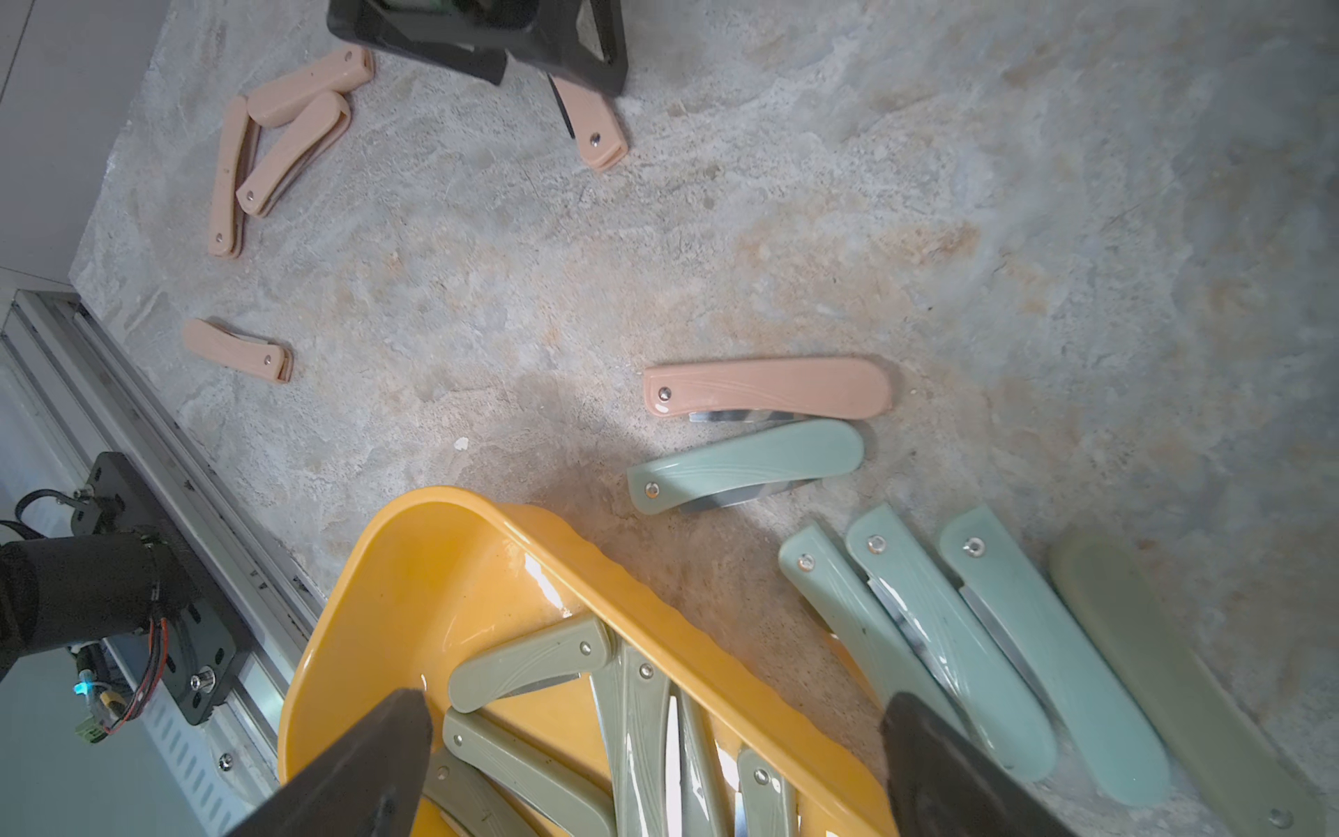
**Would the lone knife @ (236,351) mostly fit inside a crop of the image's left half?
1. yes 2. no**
1. yes

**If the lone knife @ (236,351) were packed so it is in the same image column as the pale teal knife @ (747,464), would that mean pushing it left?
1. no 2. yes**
1. no

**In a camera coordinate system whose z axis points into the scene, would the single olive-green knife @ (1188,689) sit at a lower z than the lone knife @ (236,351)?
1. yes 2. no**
1. yes

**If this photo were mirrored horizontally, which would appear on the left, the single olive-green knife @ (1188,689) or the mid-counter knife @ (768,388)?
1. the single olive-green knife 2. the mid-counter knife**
1. the single olive-green knife

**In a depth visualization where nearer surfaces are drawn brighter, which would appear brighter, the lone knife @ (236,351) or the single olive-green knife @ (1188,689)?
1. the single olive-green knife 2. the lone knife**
1. the single olive-green knife

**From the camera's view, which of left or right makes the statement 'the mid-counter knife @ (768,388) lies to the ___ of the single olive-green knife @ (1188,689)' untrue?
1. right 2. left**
1. right

